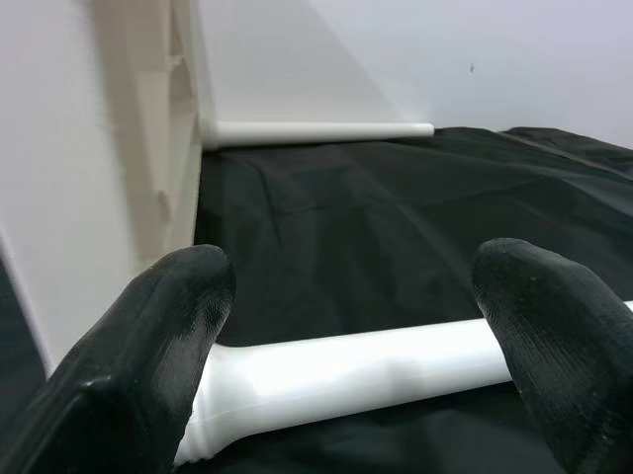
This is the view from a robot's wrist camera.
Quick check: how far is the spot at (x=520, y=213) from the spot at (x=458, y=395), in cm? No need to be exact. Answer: 27
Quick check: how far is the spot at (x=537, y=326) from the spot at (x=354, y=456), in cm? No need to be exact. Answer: 13
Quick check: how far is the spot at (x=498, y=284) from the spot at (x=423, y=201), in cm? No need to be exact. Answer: 35
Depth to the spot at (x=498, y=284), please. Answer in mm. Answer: 88
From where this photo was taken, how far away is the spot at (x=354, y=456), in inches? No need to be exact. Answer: 7
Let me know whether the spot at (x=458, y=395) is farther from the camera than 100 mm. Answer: Yes.
